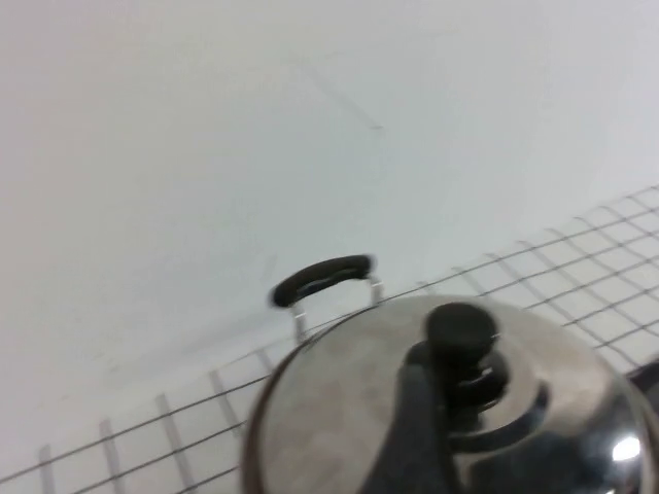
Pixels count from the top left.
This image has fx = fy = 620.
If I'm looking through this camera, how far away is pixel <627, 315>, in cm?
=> Roughly 63 cm
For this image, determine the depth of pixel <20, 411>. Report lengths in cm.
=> Roughly 49 cm
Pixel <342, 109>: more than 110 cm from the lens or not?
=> No
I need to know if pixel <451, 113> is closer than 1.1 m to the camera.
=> Yes
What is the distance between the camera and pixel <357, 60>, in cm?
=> Roughly 52 cm
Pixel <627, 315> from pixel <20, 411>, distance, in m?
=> Roughly 0.56 m
